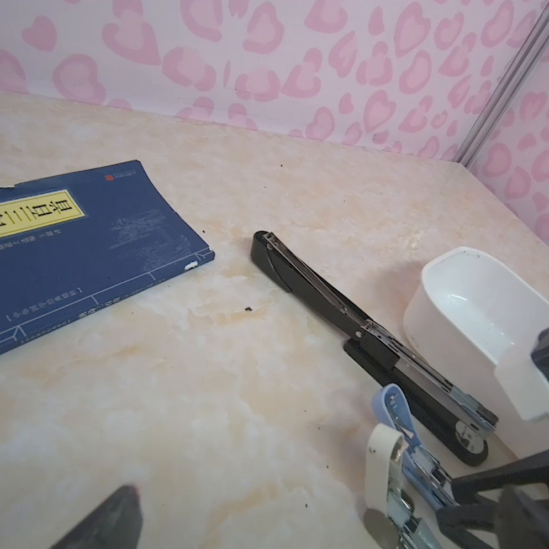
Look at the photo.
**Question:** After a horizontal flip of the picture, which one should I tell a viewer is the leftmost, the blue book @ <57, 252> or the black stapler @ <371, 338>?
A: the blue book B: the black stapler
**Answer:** B

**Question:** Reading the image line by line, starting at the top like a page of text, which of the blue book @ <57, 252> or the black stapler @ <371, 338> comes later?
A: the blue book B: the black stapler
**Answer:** B

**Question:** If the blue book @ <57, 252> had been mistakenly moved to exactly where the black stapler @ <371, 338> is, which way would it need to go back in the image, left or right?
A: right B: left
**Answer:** B

